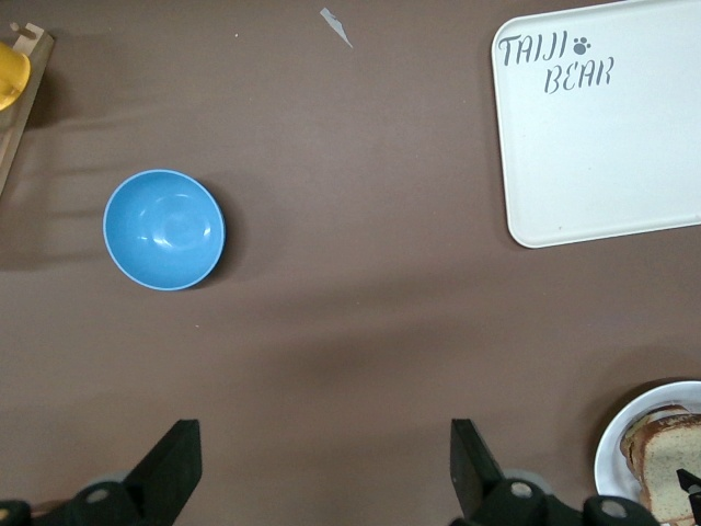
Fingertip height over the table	14.5 inches
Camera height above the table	20.5 inches
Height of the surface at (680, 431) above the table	2.3 inches
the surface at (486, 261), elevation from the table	0.0 inches
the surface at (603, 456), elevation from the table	0.8 inches
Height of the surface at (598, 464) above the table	1.0 inches
